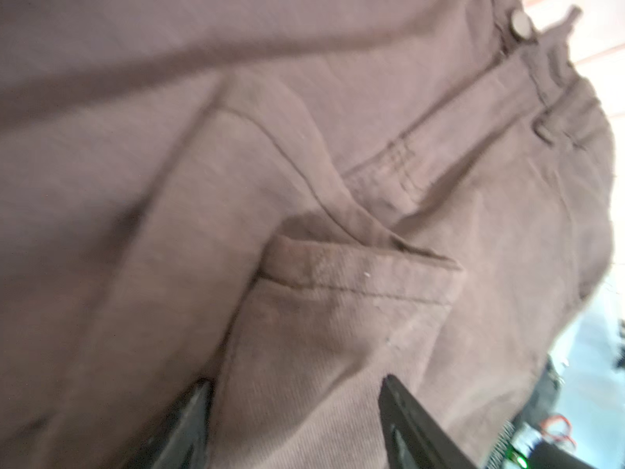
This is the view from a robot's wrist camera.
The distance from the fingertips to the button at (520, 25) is 24cm.
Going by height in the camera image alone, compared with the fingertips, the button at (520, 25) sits higher.
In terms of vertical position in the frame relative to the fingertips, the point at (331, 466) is further down.
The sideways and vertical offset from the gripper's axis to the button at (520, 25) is 15cm to the right and 13cm up.
